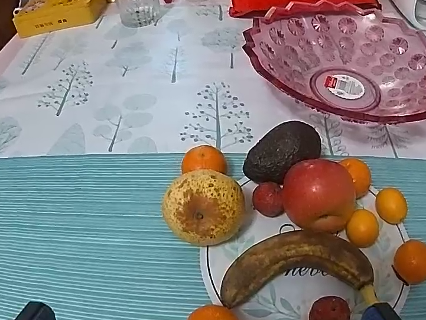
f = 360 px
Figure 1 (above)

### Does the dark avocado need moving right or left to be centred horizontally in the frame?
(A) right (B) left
B

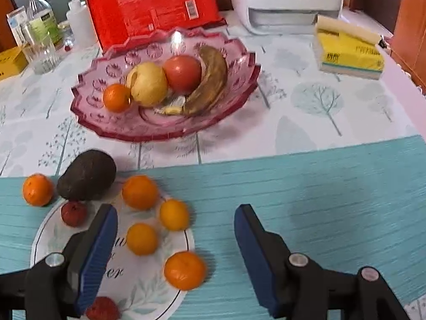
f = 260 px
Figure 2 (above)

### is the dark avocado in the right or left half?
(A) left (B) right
A

